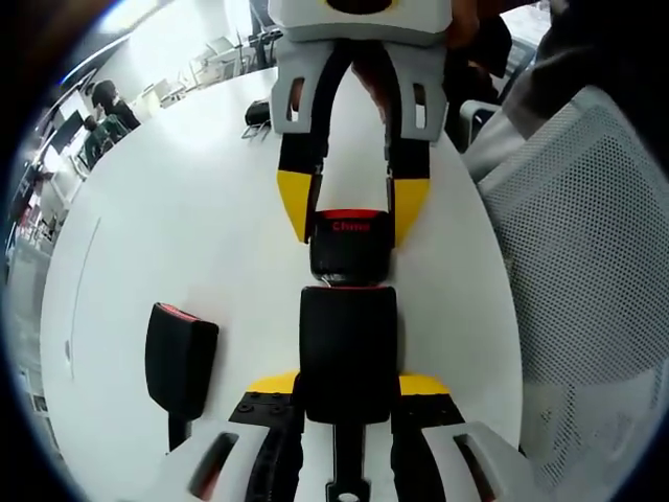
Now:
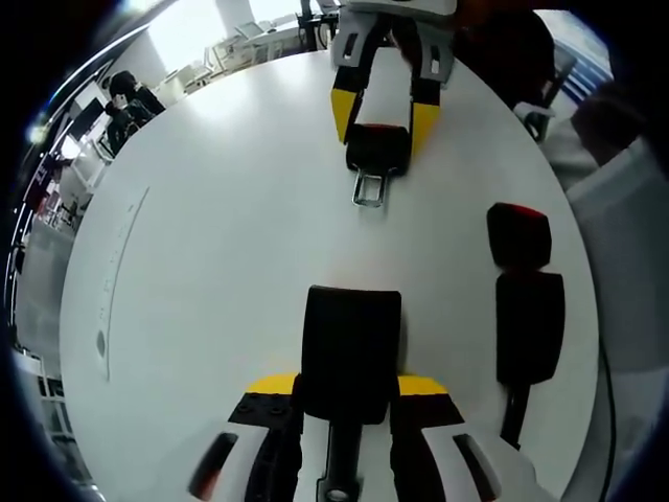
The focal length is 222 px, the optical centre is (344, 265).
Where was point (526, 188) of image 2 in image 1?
hidden
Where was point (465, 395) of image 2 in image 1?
hidden
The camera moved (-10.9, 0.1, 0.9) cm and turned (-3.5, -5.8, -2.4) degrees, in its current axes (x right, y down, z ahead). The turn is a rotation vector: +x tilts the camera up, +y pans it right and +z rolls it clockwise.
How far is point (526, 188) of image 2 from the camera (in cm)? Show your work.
In image 1: hidden, so can't triangulate
Estimated depth ≈ 15.9 cm
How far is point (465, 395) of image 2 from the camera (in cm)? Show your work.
In image 1: hidden, so can't triangulate
Estimated depth ≈ 11.4 cm
